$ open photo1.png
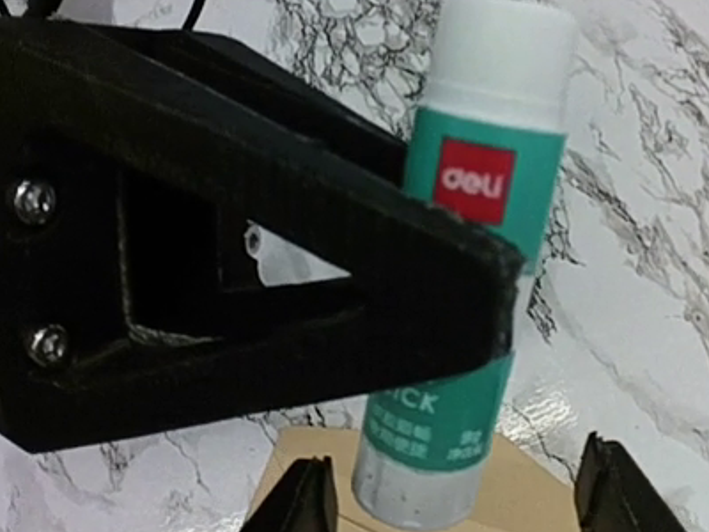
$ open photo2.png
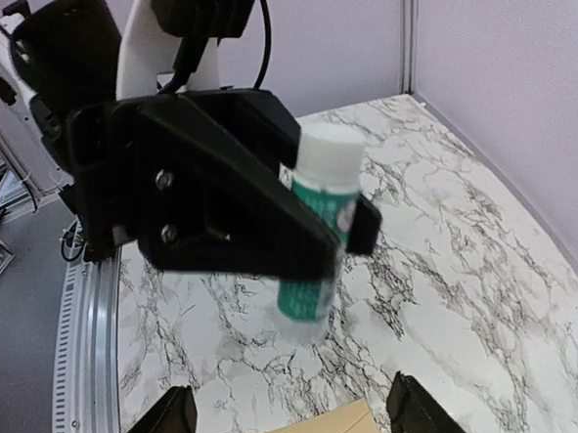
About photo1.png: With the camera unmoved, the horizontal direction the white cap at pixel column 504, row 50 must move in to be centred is left.
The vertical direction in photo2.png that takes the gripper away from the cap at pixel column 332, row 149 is down.
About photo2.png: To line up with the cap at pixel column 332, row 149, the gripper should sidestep right.
